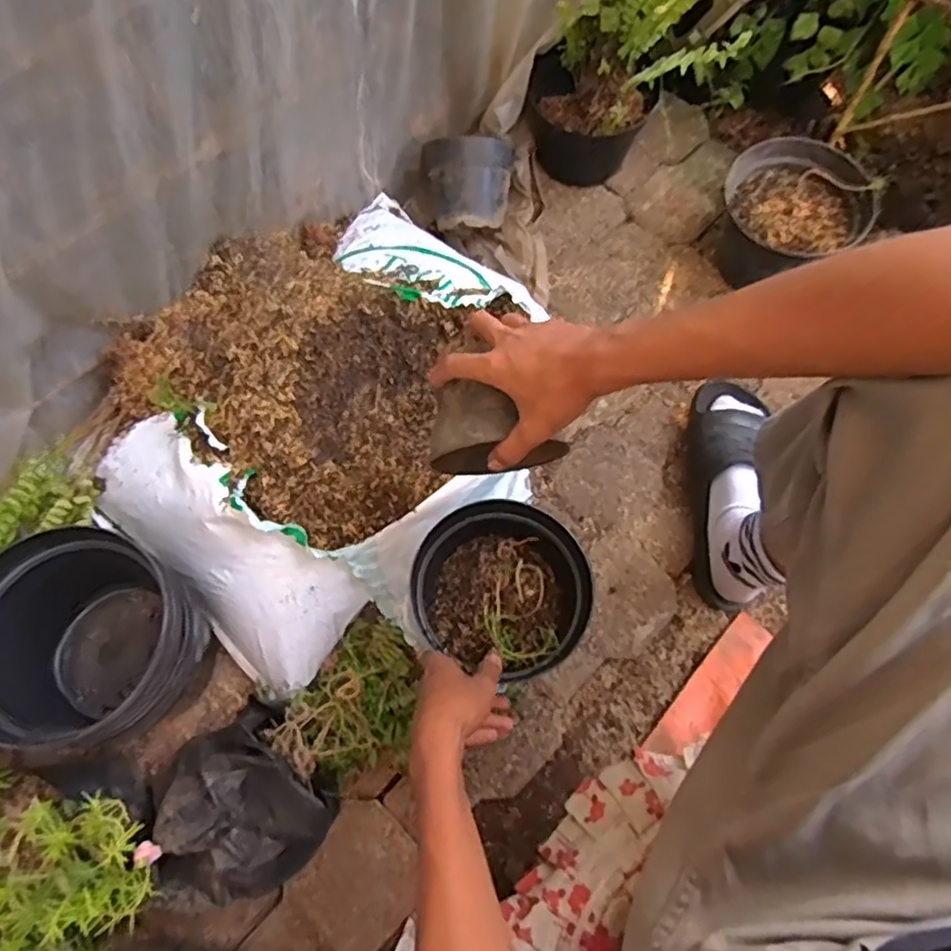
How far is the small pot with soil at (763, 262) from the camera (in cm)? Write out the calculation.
Opposite edges: (724, 210), (879, 210)
Actual size ≈ 19.7 cm
Apparent size = 879 - 724 = 155 px
Focal length ≈ 690 px
Distance = focal length × actual size / apparent size = 690 × 19.7 / 155 = 87.7 cm
